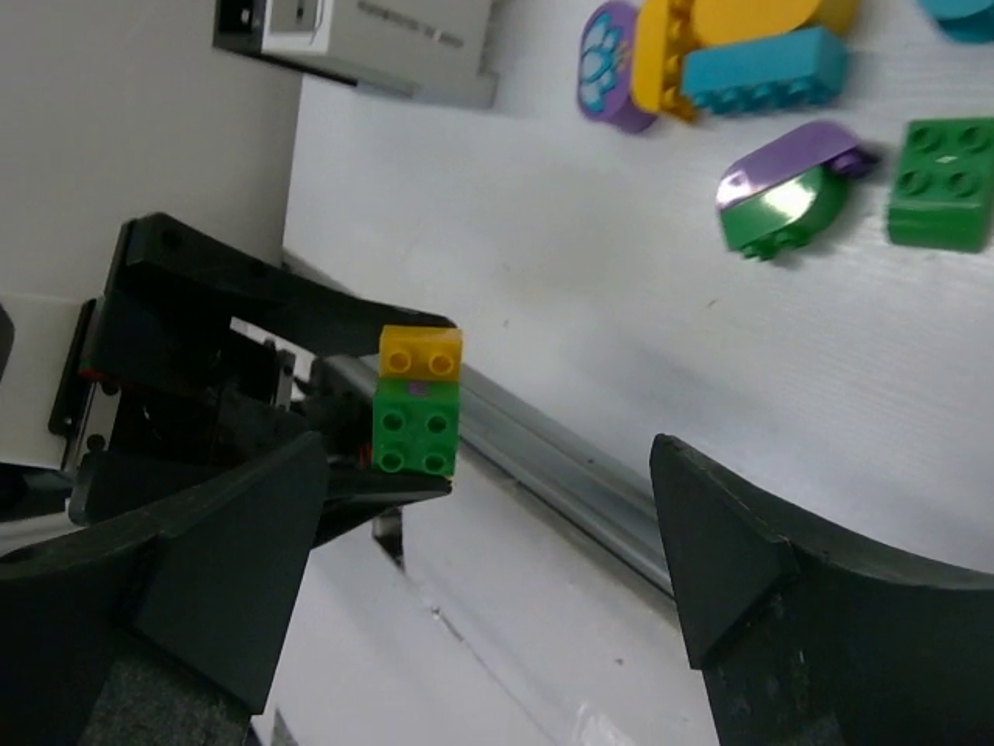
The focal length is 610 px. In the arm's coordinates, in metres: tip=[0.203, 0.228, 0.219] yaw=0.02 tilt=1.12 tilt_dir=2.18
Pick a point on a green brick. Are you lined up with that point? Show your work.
Green brick: pixel (781, 218)
Going straight down, the gripper lands at: (827, 403)
Gap right in the picture ≈ -0.006 m
Gap up in the picture ≈ 0.082 m
Picture right, in the arm's axes = (cos(yaw), sin(yaw)) = (cos(0.02), sin(0.02)) = (1.000, 0.020)
Picture up, in the arm's axes = (-sin(yaw), cos(yaw)) = (-0.020, 1.000)
Move = gap right · picture right + gap up · picture up = -0.006 · (1.000, 0.020) + 0.082 · (-0.020, 1.000) = (-0.008, 0.082) m
Goal = tip + move = (0.203, 0.228) + (-0.008, 0.082) = (0.195, 0.310) m
Length of the move = √((-0.008)² + 0.082²) = 0.082 m
Lined up (within 0.02 m)? 0.082 ≥ 0.02, so no
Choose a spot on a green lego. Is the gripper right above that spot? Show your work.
Green lego: pixel (943, 185)
Going straight down, the gripper lands at: (827, 403)
Gap right in the picture ≈ 0.050 m
Gap up in the picture ≈ 0.087 m
Picture right, in the arm's axes = (cos(yaw), sin(yaw)) = (cos(0.02), sin(0.02)) = (1.000, 0.020)
Picture up, in the arm's axes = (-sin(yaw), cos(yaw)) = (-0.020, 1.000)
Move = gap right · picture right + gap up · picture up = 0.050 · (1.000, 0.020) + 0.087 · (-0.020, 1.000) = (0.048, 0.088) m
Goal = tip + move = (0.203, 0.228) + (0.048, 0.088) = (0.251, 0.316) m
Length of the move = √(0.048² + 0.088²) = 0.100 m
Lined up (within 0.02 m)? 0.100 ≥ 0.02, so no
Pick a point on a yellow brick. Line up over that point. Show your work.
Yellow brick: pixel (415, 353)
Going straight down, the gripper lands at: (827, 403)
Gap right in the picture ≈ -0.083 m
Gap up in the picture ≈ 0.023 m
Picture right, in the arm's axes = (cos(yaw), sin(yaw)) = (cos(0.02), sin(0.02)) = (1.000, 0.020)
Picture up, in the arm's axes = (-sin(yaw), cos(yaw)) = (-0.020, 1.000)
Move = gap right · picture right + gap up · picture up = -0.083 · (1.000, 0.020) + 0.023 · (-0.020, 1.000) = (-0.083, 0.021) m
Goal = tip + move = (0.203, 0.228) + (-0.083, 0.021) = (0.120, 0.249) m
Length of the move = √((-0.083)² + 0.021²) = 0.086 m
Lined up before moving (within 0.02 m)? 0.086 ≥ 0.02, so no
